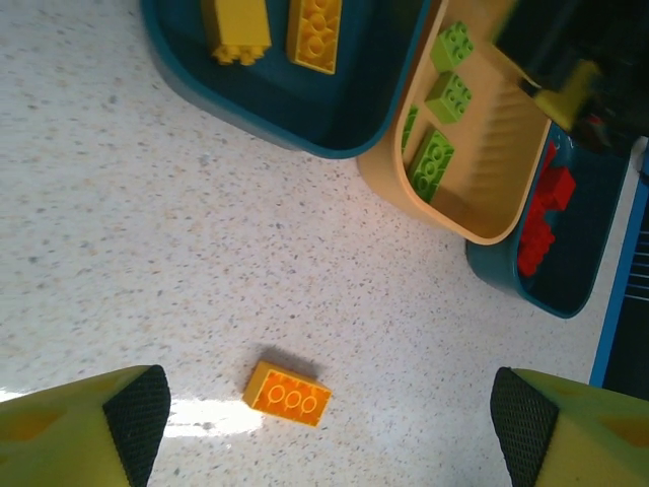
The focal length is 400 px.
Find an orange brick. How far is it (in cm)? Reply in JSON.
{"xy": [286, 394], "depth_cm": 29.7}
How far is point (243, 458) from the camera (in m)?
0.307
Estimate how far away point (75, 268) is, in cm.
23.6
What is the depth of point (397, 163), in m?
0.275
